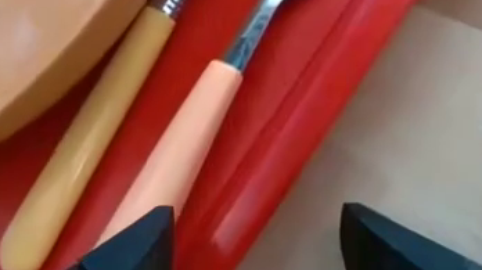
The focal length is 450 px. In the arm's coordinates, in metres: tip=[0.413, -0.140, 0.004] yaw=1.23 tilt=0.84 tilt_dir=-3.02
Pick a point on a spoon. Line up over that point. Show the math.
Spoon: pixel (96, 139)
Where the gripper would land: (262, 223)
Error right in the image ≈ -0.056 m
Error up in the image ≈ 0.032 m
Image right, in the arm's axes = (cos(yaw), sin(yaw)) = (cos(1.23), sin(1.23)) = (0.334, 0.942)
Image up, in the arm's axes = (-sin(yaw), cos(yaw)) = (-0.942, 0.334)
Move = error right * image right + error up * image up = -0.056 * (0.334, 0.942) + 0.032 * (-0.942, 0.334) = (-0.049, -0.042) m
New position = tip + move = (0.413, -0.140) + (-0.049, -0.042) = (0.364, -0.182) m
Length of the move = sqrt((-0.049)^2 + (-0.042)^2) = 0.065 m
Lined up to begin with (within 0.02 m)? 0.065 >= 0.02, so no
